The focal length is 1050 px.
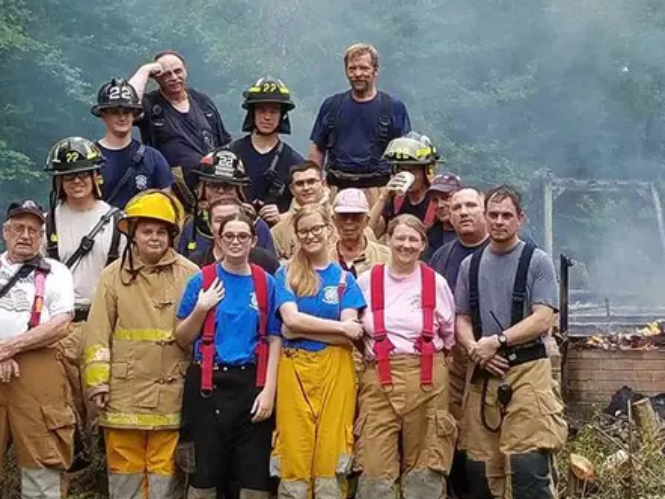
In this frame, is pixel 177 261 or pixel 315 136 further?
pixel 315 136

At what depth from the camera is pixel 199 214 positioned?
6634mm

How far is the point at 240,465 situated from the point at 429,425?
3.47 feet

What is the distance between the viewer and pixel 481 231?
6214mm

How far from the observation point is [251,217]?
5862 millimetres

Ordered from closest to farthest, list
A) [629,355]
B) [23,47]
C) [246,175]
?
[246,175] → [629,355] → [23,47]

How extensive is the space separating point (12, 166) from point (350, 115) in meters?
17.1

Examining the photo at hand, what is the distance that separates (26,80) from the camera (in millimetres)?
23185

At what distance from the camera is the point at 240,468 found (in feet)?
18.9

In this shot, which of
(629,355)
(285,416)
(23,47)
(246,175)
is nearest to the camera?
(285,416)

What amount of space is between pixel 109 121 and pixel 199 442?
7.43 ft

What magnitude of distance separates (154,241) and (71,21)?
1970 centimetres

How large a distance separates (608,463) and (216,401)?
2.65 metres

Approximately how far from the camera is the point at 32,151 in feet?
77.8

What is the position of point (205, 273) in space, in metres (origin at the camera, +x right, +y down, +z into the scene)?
(-0.70, 0.13, 5.75)

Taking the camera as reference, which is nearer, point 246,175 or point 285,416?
point 285,416

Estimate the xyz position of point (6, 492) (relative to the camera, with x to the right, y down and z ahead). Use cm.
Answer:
(-207, 154, 655)

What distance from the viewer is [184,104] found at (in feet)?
24.8

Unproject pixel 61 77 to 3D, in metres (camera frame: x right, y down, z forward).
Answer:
(-6.00, -3.80, 23.07)

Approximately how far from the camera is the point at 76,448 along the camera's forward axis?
6477 millimetres

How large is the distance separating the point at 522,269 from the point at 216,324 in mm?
1700

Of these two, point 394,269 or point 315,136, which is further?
point 315,136

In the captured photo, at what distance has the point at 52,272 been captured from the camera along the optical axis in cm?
578
